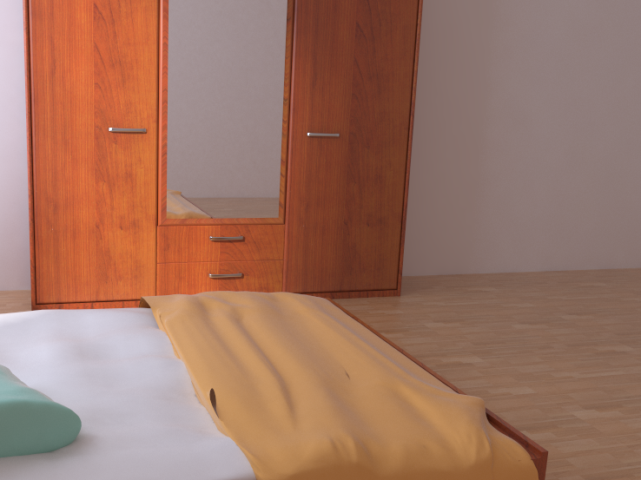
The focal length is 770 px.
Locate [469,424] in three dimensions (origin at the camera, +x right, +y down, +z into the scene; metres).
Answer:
(0.36, 0.45, 1.88)

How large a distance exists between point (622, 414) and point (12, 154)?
124 inches

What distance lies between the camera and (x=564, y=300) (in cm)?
455

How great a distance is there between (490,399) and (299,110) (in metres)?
1.83

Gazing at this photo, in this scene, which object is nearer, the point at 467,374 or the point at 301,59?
the point at 467,374

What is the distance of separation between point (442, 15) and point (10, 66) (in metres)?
2.50

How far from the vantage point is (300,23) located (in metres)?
3.93

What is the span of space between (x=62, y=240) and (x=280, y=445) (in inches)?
93.3

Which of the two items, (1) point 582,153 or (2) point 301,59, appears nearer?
(2) point 301,59

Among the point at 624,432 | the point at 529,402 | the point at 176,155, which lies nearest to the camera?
the point at 624,432

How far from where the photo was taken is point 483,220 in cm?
509

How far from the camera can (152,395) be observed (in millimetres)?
1989

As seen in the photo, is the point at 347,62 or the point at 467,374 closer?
the point at 467,374

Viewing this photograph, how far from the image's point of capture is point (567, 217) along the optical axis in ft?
17.4

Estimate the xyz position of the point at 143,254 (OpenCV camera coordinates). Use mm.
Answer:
(-898, 75, 3867)

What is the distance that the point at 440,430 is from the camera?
6.14 feet

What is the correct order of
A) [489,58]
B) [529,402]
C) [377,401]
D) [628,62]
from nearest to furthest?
[377,401] < [529,402] < [489,58] < [628,62]

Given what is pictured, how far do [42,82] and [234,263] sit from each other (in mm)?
1312

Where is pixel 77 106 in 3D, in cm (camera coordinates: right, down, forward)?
(-115, -64, 362)

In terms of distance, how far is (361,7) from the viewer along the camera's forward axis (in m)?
4.03

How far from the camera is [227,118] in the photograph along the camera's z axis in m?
3.89

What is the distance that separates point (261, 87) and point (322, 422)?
2.44 m

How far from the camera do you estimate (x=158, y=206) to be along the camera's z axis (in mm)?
3855
